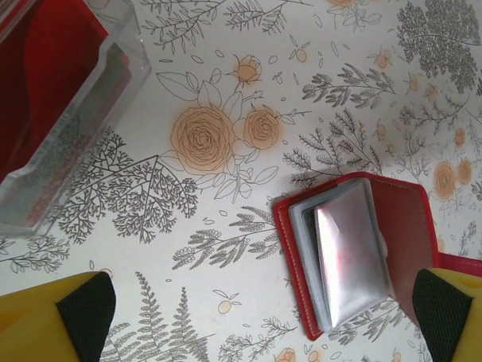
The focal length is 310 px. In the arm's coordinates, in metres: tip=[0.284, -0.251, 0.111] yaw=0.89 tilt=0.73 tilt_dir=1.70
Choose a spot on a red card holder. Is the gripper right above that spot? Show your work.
Red card holder: at (402, 204)
Going straight down, the gripper lands at: (173, 240)
Offset right in the picture ~ 0.125 m
Offset up in the picture ~ 0.017 m
Picture right, in the arm's axes = (cos(yaw), sin(yaw)) = (cos(0.89), sin(0.89)) = (0.629, 0.777)
Picture up, in the arm's axes = (-sin(yaw), cos(yaw)) = (-0.777, 0.629)
Move = offset right * picture right + offset up * picture up = 0.125 * (0.629, 0.777) + 0.017 * (-0.777, 0.629) = (0.065, 0.108) m
Goal = tip + move = (0.284, -0.251) + (0.065, 0.108) = (0.349, -0.143) m
Distance to move = sqrt(0.065**2 + 0.108**2) = 0.126 m
Lined up (within 0.02 m)? 0.126 >= 0.02, so no
